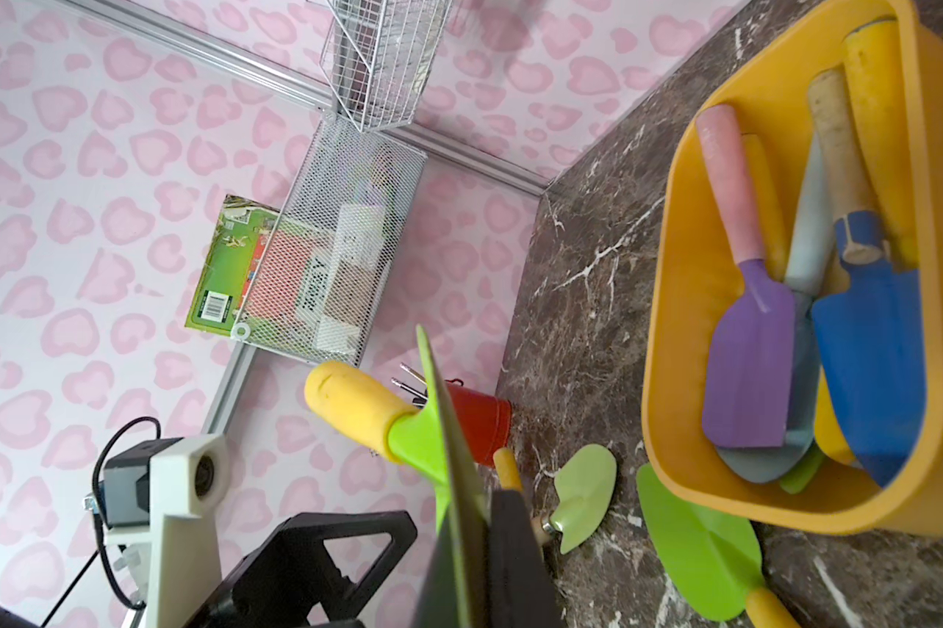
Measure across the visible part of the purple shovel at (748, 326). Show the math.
True span ≈ 16.5 cm
Edge pixels: (744, 152), (752, 446)
Span in the image = sqrt((752 - 744)^2 + (446 - 152)^2) = 294 px
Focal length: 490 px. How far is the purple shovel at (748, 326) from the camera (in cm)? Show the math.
Depth = focal length * true span / span in the image = 490 * 16.5 / 294 = 27.5 cm
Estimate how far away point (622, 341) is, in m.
0.48
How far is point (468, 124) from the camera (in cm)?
85.6
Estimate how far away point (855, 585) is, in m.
0.22
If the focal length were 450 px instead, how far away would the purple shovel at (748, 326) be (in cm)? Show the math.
Depth = focal length * true span / span in the image = 450 * 16.5 / 294 = 25.3 cm
